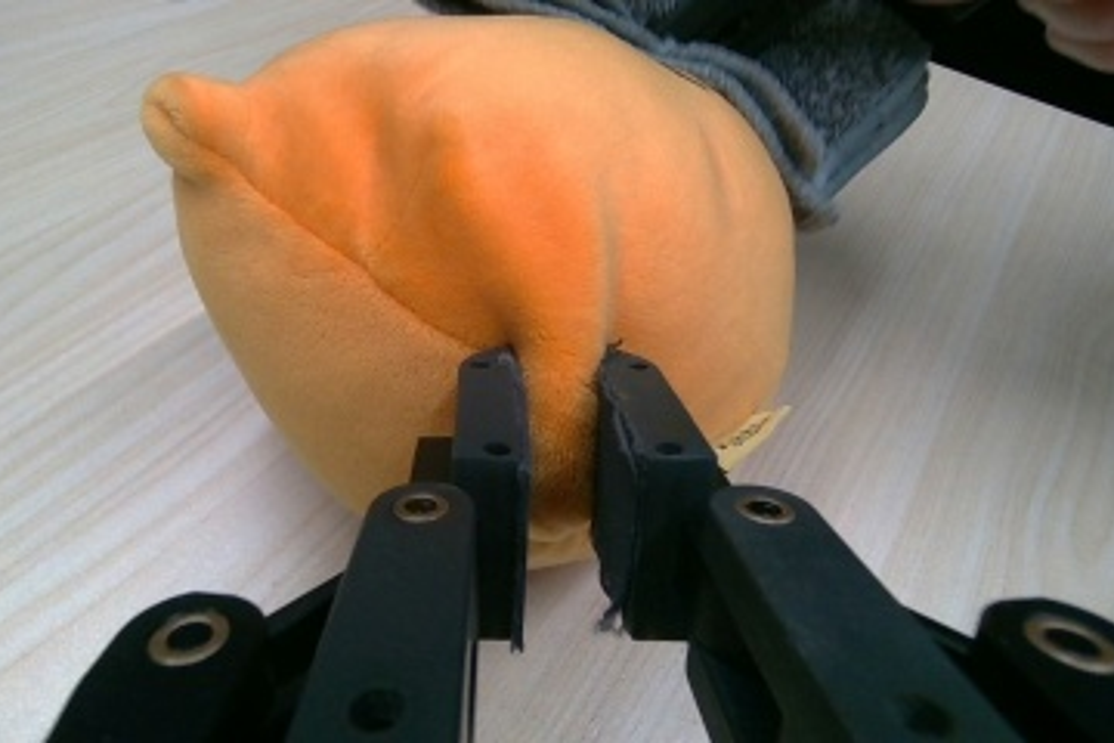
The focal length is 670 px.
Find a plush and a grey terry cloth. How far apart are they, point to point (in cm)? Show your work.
Plush: pixel (465, 187), depth ≈ 8.9 cm
Grey terry cloth: pixel (815, 63), depth ≈ 17.5 cm
Offset in the image plane ≈ 10.5 cm
Depth offset = 17.5 - 8.9 = 8.6 cm
Distance = sqrt(offset in the image plane^2 + depth offset^2) = sqrt(10.5^2 + 8.6^2) = 13.6 cm
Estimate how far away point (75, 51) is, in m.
0.302
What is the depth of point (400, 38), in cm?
9.7
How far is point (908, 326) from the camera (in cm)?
23.7
